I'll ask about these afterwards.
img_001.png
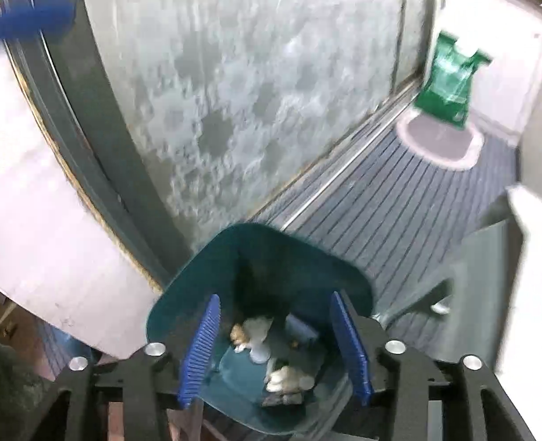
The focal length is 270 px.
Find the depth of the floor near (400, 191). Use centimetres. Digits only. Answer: 77.3
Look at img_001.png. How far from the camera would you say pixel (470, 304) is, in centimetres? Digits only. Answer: 15.5
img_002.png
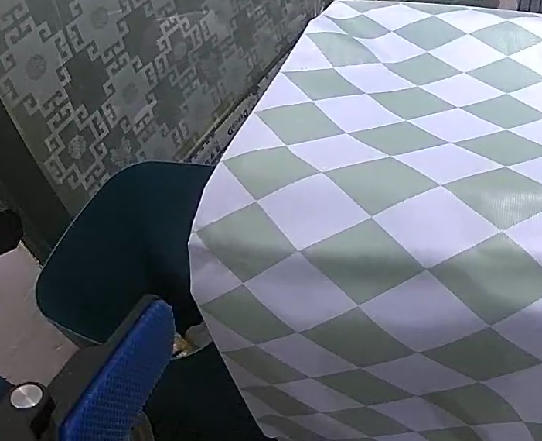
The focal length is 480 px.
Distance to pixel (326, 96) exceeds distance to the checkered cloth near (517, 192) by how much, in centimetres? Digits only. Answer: 7.8
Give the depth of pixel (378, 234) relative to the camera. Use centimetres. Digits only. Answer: 17.8
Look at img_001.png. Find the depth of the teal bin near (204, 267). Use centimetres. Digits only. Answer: 36.0
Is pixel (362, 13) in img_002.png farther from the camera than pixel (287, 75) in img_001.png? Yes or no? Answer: No.
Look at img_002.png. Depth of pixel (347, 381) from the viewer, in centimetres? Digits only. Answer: 20.9
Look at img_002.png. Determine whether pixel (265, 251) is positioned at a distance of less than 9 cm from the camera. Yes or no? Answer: No.
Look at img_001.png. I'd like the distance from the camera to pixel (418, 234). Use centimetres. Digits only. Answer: 67.1
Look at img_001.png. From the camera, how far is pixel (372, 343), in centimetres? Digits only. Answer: 7.8
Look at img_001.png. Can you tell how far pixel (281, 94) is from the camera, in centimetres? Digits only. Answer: 43.7
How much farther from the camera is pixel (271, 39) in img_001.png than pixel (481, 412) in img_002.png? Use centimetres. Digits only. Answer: 16.3
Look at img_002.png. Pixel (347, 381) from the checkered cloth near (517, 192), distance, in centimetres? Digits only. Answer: 11.3
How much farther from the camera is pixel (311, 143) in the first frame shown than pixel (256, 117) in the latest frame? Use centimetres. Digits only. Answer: 37.1
